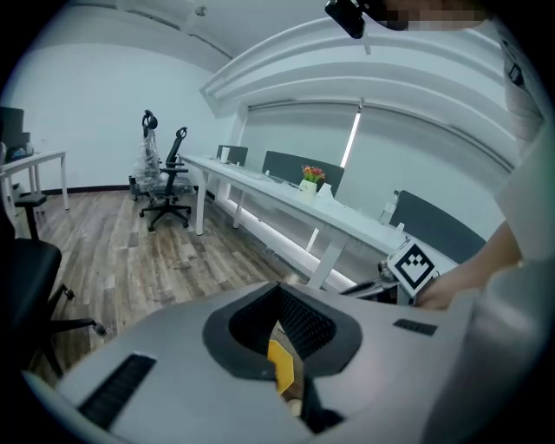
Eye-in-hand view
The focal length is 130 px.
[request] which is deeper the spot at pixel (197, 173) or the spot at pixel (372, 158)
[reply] spot at pixel (197, 173)
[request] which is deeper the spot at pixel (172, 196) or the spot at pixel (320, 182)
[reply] spot at pixel (172, 196)
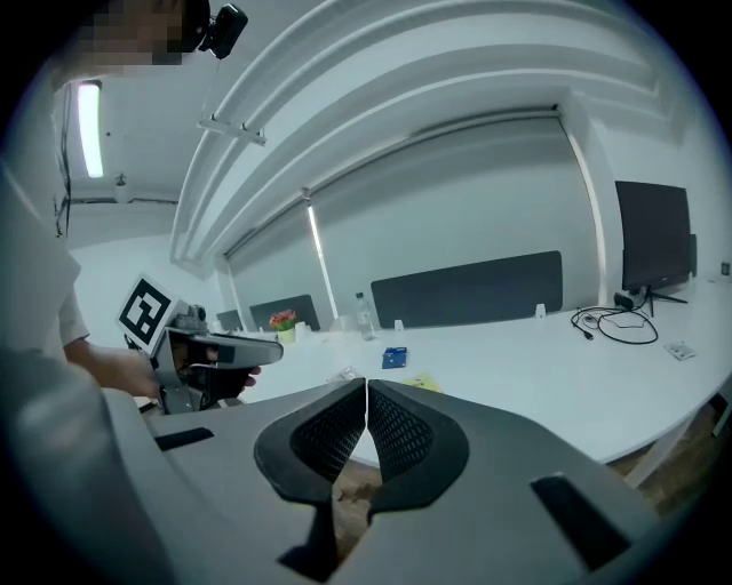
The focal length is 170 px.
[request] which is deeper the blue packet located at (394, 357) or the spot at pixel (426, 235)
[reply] spot at pixel (426, 235)
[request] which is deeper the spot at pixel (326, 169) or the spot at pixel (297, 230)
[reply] spot at pixel (297, 230)
